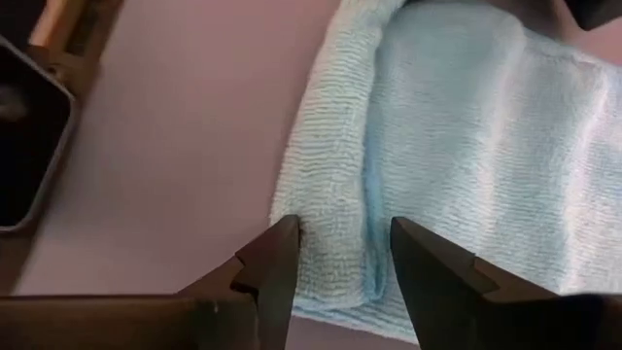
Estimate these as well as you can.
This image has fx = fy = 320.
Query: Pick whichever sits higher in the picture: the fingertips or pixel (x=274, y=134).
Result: Pixel (x=274, y=134).
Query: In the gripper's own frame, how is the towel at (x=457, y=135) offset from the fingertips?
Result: 5.1 centimetres right, 2.5 centimetres up and 3.6 centimetres forward.
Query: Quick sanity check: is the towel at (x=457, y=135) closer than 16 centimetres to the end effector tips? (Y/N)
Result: Y.
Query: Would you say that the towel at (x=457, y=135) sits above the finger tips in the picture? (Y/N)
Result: Y.
